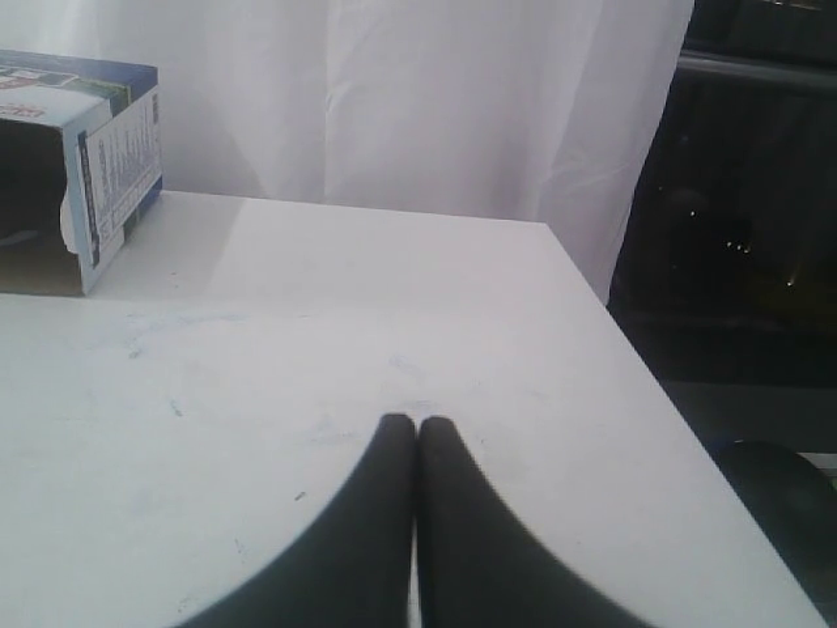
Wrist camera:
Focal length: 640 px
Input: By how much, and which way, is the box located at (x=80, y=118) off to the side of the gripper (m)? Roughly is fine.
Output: 0.24 m to the left
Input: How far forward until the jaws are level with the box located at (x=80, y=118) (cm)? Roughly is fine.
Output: 38 cm
